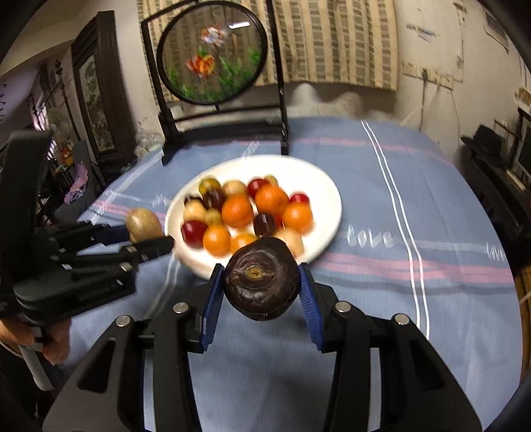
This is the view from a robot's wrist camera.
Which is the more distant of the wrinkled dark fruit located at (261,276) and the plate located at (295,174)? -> The plate
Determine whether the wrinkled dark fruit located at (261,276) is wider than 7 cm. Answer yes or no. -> No
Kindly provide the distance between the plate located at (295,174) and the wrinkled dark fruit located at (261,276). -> 26.6 cm
